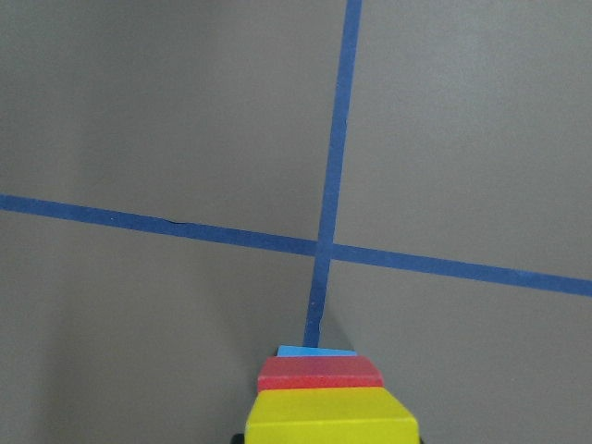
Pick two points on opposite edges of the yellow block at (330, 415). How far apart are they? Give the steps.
Physical size ≈ 5.8 cm
Edges: (250, 415), (412, 415)
Size in the image = 412 − 250 = 162 px
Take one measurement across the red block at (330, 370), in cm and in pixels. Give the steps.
Physical size ≈ 5.5 cm
Edges: (260, 374), (378, 369)
Size in the image = √((378 − 260)² + (374 − 369)²) = 118 px
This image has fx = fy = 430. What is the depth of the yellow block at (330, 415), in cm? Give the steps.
Depth = focal length × physical size ÷ size in the image = 430 × 5.8 ÷ 162 = 15.4 cm
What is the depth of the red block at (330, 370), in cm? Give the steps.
Depth = focal length × physical size ÷ size in the image = 430 × 5.5 ÷ 118 = 20.0 cm
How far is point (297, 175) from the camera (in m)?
0.275
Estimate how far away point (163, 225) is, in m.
0.275
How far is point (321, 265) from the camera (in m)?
0.271
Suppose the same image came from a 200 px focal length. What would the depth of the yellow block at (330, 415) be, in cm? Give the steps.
Depth = focal length × physical size ÷ size in the image = 200 × 5.8 ÷ 162 = 7.2 cm
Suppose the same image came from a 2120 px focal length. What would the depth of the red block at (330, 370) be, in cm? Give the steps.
Depth = focal length × physical size ÷ size in the image = 2120 × 5.5 ÷ 118 = 98.8 cm
